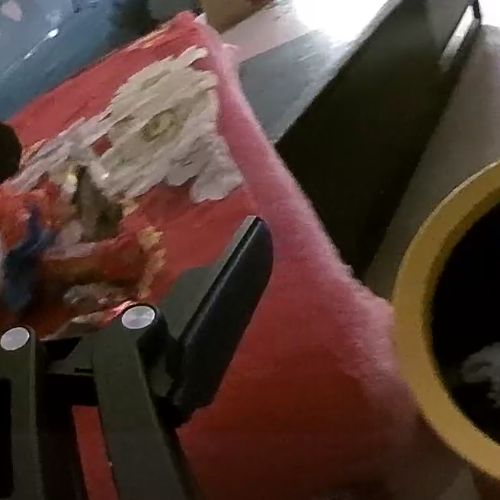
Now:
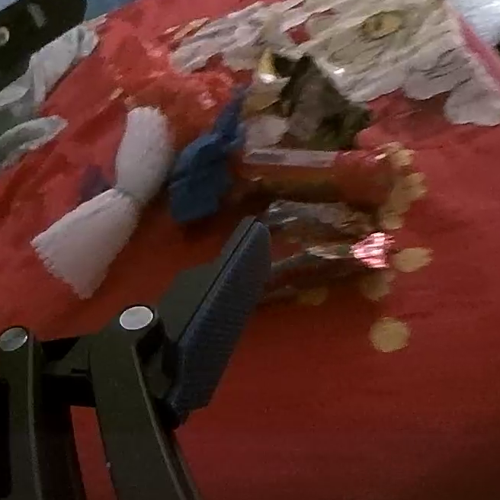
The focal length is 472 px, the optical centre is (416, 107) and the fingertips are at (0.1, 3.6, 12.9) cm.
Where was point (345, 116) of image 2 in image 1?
[108, 212]
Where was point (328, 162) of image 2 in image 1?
[89, 251]
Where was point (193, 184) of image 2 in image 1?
[14, 281]
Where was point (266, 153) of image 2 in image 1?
[59, 250]
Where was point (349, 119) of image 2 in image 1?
[110, 213]
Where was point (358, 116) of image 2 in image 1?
[115, 210]
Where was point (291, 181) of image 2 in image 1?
[73, 269]
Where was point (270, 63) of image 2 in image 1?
[73, 175]
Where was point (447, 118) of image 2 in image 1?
[192, 198]
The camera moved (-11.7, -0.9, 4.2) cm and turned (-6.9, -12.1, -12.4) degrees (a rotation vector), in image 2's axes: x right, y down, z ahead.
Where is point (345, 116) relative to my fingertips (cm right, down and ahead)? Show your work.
Same point in image 1: (108, 212)
Lens distortion: too large to triangulate
Estimated depth ≈ 27.6 cm
Right of the camera = (x − centre x) × depth / focal length = (345 − 416) × 27.6 / 472 = -4.2 cm
Down from the camera = (y − centre y) × depth / focal length = (116 − 107) × 27.6 / 472 = 0.5 cm
From the fingertips = (right, down, depth) − fingertips = (-4.2, 0.5, 27.6) − (0.1, 3.6, 12.9) = (-4.3, -3.1, 14.7) cm
Between the fingers? no
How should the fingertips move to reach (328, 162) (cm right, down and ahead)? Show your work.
Same point in image 1: (89, 251)
Lens distortion: too large to triangulate
Estimated depth ≈ 24.2 cm
Right of the camera = (x − centre x) × depth / focal length = (328 − 416) × 24.2 / 472 = -4.5 cm
Down from the camera = (y − centre y) × depth / focal length = (162 − 107) × 24.2 / 472 = 2.8 cm
From the fingertips = (right, down, depth) − fingertips = (-4.5, 2.8, 24.2) − (0.1, 3.6, 12.9) = (-4.6, -0.8, 11.3) cm
Between the fingers? no
